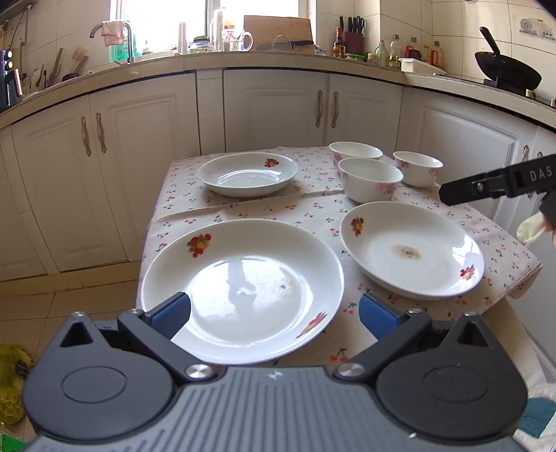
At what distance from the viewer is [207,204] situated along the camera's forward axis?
400 millimetres

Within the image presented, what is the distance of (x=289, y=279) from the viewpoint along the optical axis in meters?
0.253

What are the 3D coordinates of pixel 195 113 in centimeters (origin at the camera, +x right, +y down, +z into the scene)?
(-26.0, -39.0, 75.2)

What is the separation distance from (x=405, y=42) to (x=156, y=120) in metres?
1.282

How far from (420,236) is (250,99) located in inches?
27.97

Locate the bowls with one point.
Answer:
(369,179)

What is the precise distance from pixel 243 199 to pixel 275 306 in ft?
0.742

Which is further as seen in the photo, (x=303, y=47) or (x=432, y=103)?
(x=303, y=47)

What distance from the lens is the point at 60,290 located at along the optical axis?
2.934ft

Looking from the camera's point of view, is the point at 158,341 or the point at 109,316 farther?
the point at 109,316

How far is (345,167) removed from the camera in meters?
0.420

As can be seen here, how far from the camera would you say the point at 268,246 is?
0.935 feet

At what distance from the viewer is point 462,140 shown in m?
0.701

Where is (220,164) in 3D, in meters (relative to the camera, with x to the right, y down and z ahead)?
(-0.109, -0.137, 0.493)

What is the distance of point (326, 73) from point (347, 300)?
85.8cm

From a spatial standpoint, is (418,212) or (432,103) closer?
(418,212)

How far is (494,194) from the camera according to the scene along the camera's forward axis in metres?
0.124

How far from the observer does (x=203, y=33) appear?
102.7 centimetres
